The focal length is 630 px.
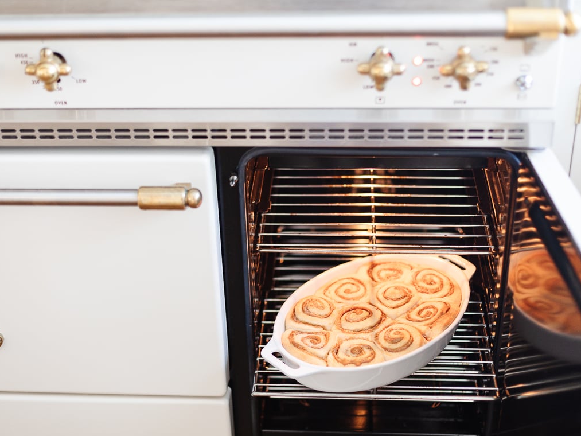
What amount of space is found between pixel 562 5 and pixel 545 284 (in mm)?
315

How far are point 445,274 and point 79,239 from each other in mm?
588

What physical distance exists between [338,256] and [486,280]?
283 mm

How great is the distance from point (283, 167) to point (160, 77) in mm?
233

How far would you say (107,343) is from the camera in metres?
0.94

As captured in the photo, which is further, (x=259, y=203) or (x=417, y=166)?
(x=259, y=203)

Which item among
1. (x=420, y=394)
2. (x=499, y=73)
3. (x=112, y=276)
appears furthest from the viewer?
(x=420, y=394)

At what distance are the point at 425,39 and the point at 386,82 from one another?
65 millimetres

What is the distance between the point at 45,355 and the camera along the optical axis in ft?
3.13

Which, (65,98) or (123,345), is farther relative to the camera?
(123,345)

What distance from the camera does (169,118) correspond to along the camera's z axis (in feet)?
2.62

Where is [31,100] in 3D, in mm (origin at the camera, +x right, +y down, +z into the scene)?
(-332, -151, 800)

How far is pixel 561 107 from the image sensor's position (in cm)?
132

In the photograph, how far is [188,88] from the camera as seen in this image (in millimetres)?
778

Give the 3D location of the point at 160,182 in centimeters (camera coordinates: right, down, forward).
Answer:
(-17, -5, 82)

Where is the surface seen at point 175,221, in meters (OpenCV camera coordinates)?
(-0.15, 0.01, 0.84)

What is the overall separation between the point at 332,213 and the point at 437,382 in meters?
0.35

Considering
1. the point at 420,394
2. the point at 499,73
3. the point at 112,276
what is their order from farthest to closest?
the point at 420,394 → the point at 112,276 → the point at 499,73

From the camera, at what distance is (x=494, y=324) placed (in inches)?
37.9

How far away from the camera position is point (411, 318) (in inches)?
38.6

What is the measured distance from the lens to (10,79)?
789mm

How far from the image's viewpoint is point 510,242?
0.86m
